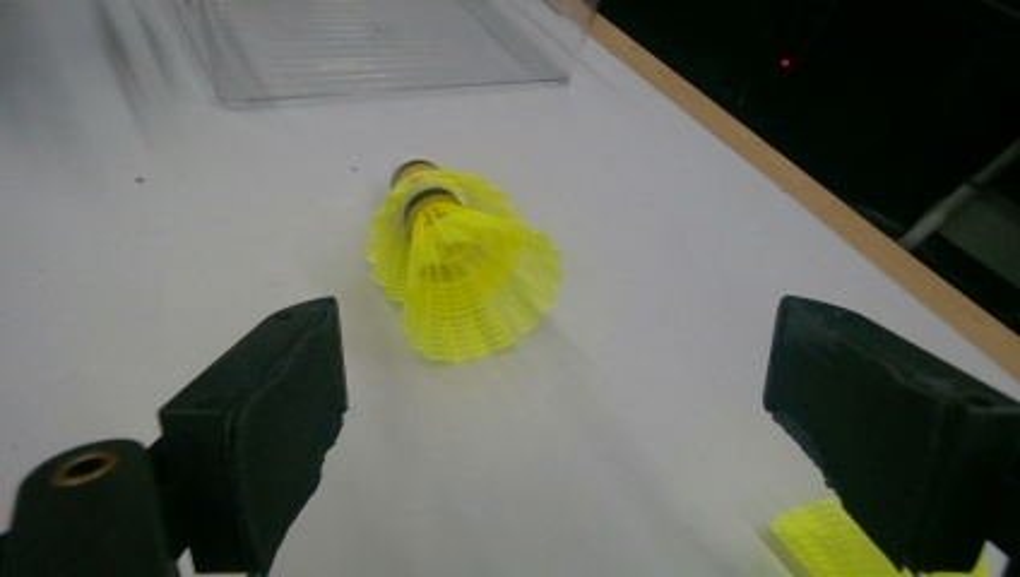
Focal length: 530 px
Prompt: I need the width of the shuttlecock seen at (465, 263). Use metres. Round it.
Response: 0.08 metres

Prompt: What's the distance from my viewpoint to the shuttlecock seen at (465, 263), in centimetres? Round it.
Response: 23 centimetres

